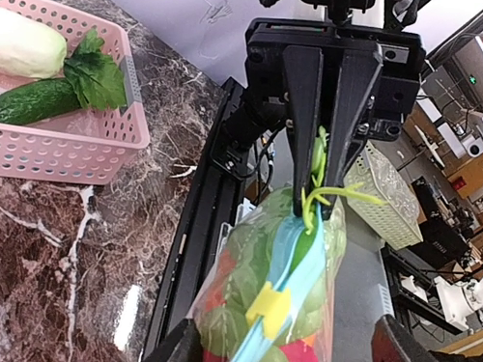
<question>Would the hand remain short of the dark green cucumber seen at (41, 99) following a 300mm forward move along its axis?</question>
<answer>no</answer>
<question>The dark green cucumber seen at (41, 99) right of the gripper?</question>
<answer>no</answer>
